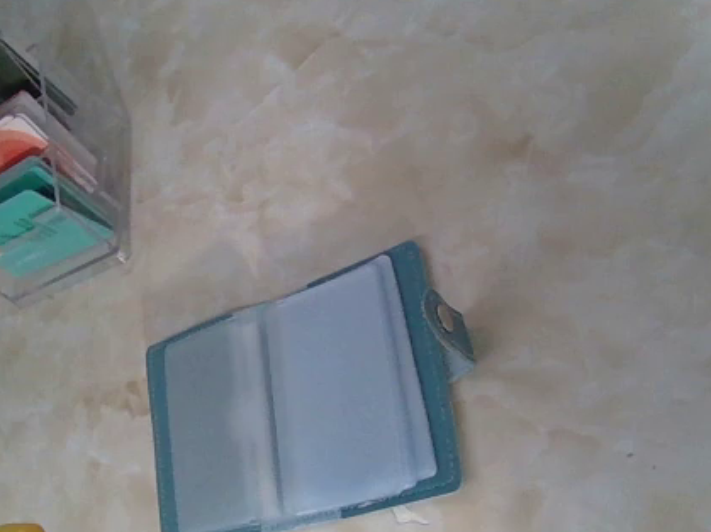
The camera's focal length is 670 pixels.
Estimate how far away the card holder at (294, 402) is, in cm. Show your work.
Actual span ≈ 10.1 cm
Edge pixels: (281, 299), (335, 519)
Span in pixels = √((335 − 281)² + (519 − 299)²) = 227 px
Depth = focal length × actual span / span in pixels = 670 × 10.1 / 227 = 29.8 cm
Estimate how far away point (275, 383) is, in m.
0.295
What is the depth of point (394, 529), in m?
0.259
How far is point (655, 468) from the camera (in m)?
0.217
